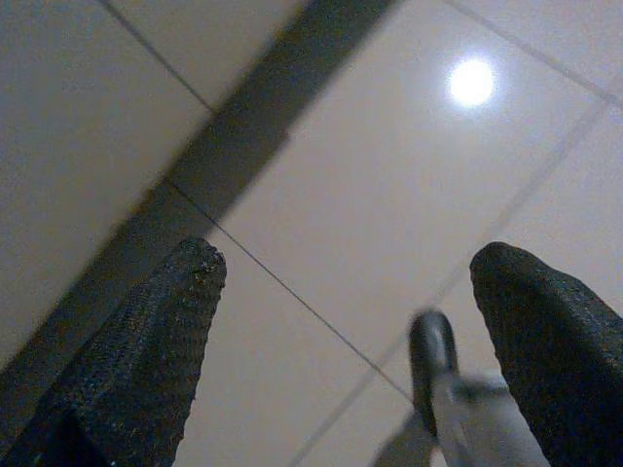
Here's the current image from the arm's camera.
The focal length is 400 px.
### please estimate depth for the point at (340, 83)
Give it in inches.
26.2 in.

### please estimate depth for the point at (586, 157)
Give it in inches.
23.6 in.

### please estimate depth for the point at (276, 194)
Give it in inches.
26.4 in.

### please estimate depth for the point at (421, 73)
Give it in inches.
25.5 in.

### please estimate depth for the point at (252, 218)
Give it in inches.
26.6 in.

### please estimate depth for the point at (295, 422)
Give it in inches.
25.0 in.

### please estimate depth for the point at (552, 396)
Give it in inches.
2.8 in.

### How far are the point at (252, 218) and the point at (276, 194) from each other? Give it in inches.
2.3 in.

